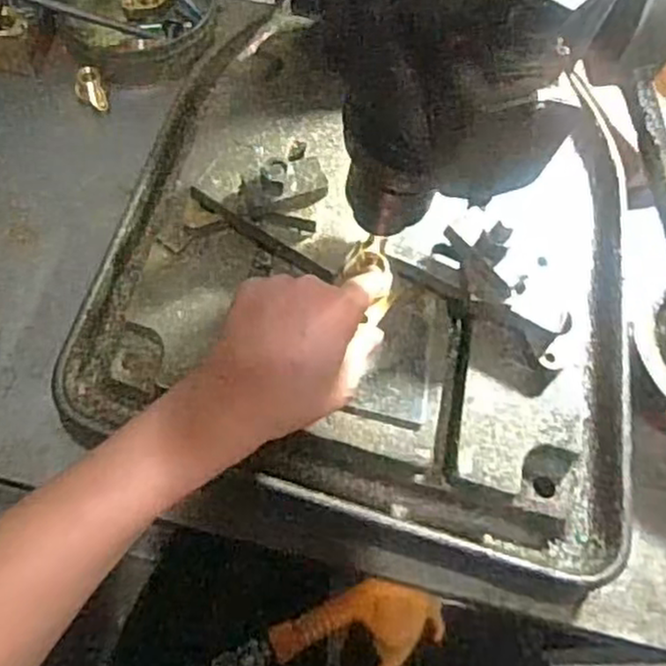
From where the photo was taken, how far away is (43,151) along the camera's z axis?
1.948ft

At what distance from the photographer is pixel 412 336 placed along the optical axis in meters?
0.49

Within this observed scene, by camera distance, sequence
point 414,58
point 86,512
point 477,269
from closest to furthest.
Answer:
1. point 414,58
2. point 86,512
3. point 477,269

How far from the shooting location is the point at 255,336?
386 mm

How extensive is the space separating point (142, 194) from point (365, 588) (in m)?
0.35

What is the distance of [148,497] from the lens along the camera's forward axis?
1.190 feet

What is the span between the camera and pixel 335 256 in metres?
0.48

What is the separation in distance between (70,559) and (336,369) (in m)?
0.16

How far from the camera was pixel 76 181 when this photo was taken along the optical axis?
590 millimetres

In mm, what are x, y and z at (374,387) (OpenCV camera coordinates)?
(22, 29, 478)

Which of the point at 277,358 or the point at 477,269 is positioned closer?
the point at 277,358

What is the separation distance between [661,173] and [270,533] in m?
0.35

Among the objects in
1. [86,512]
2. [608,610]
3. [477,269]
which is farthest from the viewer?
[608,610]

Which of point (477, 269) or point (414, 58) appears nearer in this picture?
point (414, 58)

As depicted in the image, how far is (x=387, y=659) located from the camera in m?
0.60

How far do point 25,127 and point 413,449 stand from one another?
1.438 ft

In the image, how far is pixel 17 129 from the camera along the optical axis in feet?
1.96

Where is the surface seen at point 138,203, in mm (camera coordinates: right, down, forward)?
(-154, -102, 525)

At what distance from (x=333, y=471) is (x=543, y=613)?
0.509ft

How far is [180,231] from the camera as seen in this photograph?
0.50 meters

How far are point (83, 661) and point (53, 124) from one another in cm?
43.3

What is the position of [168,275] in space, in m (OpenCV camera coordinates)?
(-0.118, -0.042, 0.486)

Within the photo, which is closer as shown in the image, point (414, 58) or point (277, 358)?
point (414, 58)
